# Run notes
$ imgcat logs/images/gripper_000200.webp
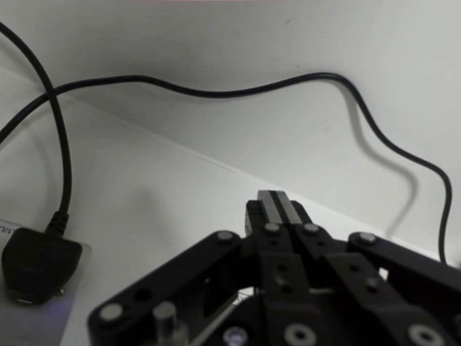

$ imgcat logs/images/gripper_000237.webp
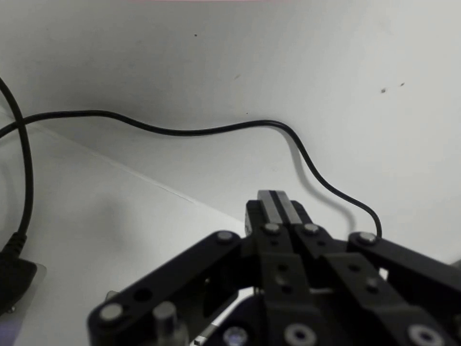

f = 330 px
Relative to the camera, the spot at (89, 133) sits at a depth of 38.2 cm.
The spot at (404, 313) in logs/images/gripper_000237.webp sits 7.9 cm from the camera.
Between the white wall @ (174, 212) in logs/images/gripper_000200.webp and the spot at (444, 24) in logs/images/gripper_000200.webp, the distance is 30.3 cm.
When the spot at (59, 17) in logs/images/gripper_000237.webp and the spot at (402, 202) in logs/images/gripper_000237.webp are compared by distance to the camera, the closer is the spot at (59, 17) in logs/images/gripper_000237.webp.
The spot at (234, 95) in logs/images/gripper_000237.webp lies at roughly 35.8 cm from the camera.
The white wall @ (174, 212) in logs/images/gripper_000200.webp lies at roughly 33.9 cm from the camera.
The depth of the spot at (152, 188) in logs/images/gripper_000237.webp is 42.6 cm.
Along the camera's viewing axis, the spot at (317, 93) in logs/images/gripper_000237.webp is 36.2 cm out.
